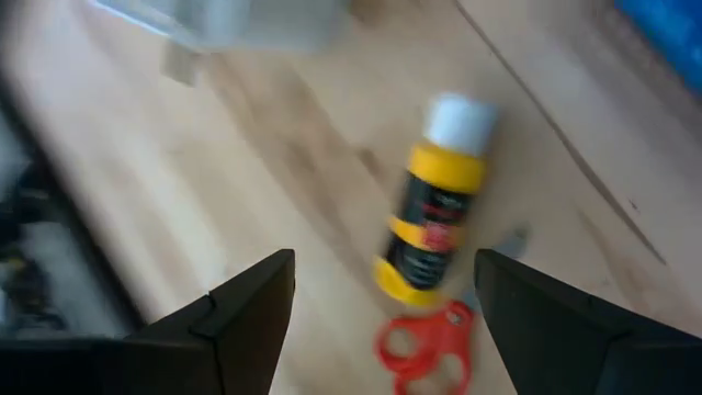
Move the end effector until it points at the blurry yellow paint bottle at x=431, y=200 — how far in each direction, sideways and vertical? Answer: right 23 mm; up 3 mm
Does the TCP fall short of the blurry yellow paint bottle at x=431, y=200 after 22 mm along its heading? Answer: yes
